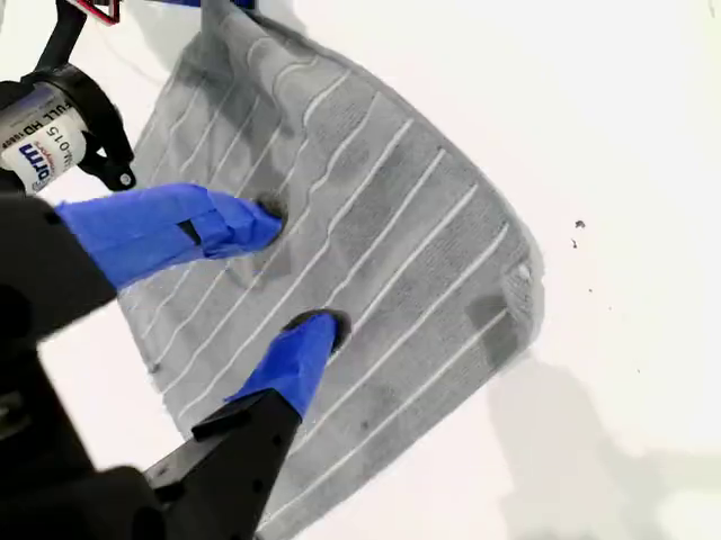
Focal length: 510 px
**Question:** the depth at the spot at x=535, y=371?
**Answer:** Roughly 9.1 inches from the viewpoint.

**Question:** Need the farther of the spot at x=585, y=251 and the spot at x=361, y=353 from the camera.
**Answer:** My answer is the spot at x=361, y=353.

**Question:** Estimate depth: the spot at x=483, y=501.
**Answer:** It's about 9.7 inches away.

